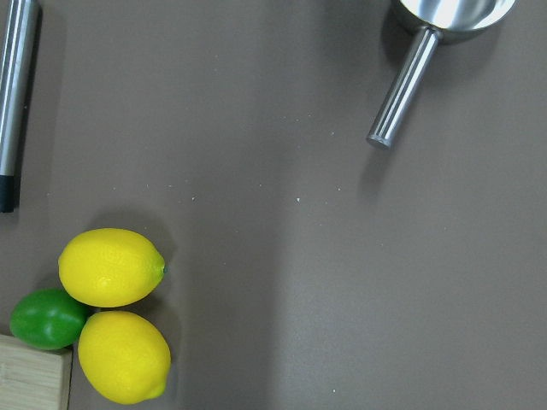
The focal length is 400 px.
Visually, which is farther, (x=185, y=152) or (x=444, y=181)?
(x=185, y=152)

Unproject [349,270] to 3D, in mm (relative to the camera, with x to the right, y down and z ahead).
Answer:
(67, 59, 352)

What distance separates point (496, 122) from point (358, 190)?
127mm

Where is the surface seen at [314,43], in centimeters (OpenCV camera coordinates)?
(3.5, -14.2, 34.8)

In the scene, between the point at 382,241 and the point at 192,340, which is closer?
the point at 382,241

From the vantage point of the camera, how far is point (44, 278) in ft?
1.275

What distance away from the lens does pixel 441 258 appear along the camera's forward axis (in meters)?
0.342

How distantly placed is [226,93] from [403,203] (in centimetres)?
18.7

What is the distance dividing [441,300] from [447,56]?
20.9cm

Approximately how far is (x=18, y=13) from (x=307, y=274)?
0.357 metres

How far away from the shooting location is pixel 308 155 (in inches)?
13.88

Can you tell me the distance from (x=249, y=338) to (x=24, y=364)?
0.718ft

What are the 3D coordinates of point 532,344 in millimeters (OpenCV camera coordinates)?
(220, 120, 335)

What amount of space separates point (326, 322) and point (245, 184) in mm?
144

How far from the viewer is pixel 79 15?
1.228 feet

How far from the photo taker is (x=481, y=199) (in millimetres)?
336

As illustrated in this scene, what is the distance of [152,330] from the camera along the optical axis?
34.1 cm

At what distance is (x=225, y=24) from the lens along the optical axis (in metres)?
0.358

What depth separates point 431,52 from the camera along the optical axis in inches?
11.57

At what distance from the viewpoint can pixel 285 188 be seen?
356mm

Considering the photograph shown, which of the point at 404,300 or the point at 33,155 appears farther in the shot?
the point at 33,155
